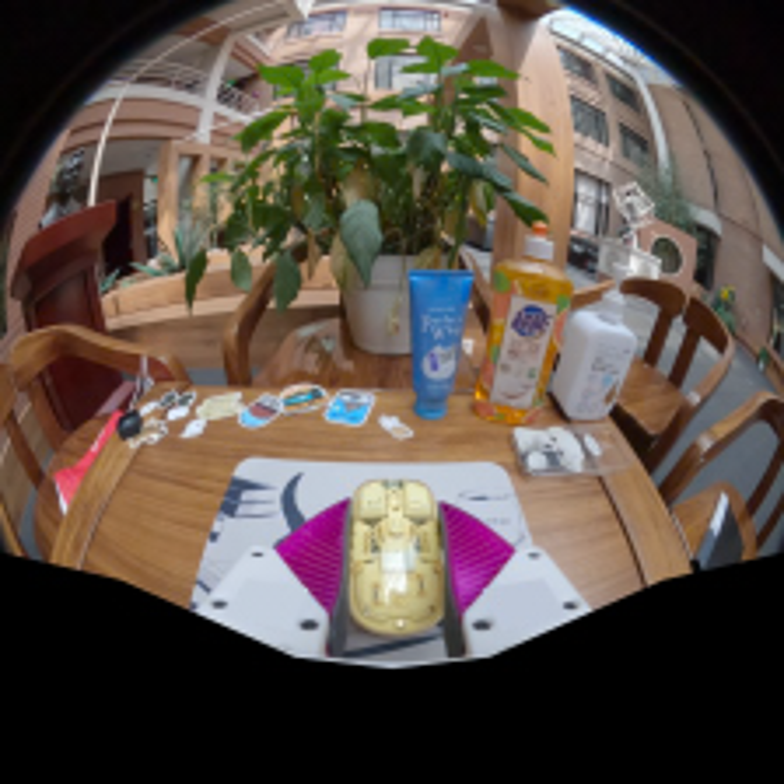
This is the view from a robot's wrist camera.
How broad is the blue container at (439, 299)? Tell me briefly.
Somewhere near 4.6 cm.
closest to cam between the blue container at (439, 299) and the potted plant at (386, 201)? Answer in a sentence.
That would be the blue container.
